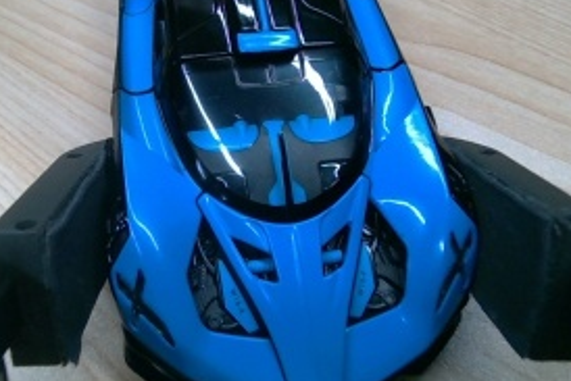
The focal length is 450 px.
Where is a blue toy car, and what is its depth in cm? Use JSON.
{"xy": [294, 242], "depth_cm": 7.0}
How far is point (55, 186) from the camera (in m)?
0.073
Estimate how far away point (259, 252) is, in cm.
7.0
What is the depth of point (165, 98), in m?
0.080
